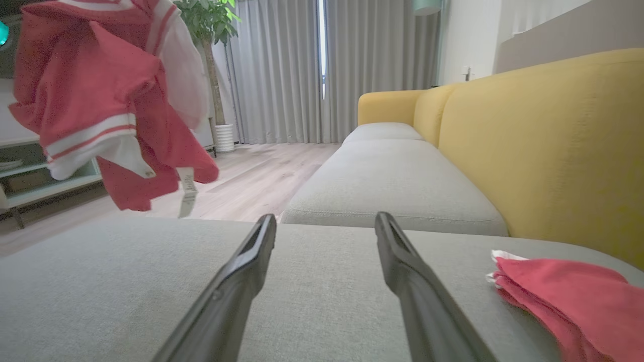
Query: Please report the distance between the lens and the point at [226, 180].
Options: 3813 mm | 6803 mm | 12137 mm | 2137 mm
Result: 2137 mm
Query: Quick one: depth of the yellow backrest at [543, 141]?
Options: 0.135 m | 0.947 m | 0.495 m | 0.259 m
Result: 0.495 m
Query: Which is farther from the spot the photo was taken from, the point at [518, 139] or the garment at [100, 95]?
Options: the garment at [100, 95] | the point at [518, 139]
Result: the point at [518, 139]
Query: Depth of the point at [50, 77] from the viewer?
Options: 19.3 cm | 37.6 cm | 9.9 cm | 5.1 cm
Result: 19.3 cm
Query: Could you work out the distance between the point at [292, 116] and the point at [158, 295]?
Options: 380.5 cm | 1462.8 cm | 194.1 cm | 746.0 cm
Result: 380.5 cm
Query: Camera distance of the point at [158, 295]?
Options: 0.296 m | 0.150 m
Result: 0.296 m
